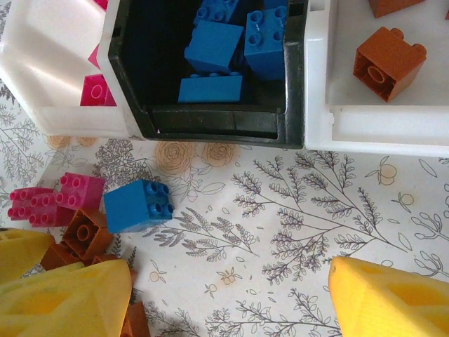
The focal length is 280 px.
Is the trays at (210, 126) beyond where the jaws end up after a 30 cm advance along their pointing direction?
no
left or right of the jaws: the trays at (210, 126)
left
